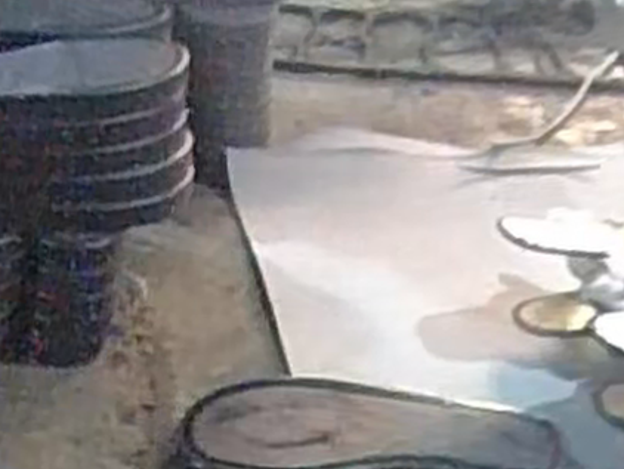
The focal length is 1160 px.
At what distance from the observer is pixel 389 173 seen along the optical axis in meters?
1.121

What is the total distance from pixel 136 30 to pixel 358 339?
0.303 meters

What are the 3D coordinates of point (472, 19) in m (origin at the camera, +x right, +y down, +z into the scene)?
(0.217, -0.291, 1.580)

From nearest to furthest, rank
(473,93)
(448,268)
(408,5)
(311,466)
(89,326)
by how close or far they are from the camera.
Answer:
(311,466) < (89,326) < (448,268) < (473,93) < (408,5)

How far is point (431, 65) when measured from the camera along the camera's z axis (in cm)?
139.2

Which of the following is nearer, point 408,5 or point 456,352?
point 456,352

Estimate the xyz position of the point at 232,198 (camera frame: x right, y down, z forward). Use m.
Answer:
(-0.076, -0.034, 1.103)

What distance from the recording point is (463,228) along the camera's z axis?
106.2 centimetres

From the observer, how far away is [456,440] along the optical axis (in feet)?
2.650

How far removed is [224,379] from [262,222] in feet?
0.805

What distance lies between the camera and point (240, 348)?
3.044ft

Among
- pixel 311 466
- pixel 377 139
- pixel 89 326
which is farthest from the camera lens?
pixel 377 139

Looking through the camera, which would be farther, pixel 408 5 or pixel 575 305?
pixel 408 5

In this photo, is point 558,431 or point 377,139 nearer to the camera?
point 558,431

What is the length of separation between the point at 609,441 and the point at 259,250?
36.0 cm

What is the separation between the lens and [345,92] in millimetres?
1314

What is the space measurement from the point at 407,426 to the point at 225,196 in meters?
0.378

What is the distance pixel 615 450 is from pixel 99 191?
39.8 centimetres

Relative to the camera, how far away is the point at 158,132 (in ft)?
2.627

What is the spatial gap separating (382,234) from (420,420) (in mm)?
278

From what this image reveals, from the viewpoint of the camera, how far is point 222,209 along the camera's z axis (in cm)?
109.6

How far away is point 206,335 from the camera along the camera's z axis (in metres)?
0.928

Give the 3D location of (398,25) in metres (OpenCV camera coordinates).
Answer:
(0.115, -0.277, 1.541)
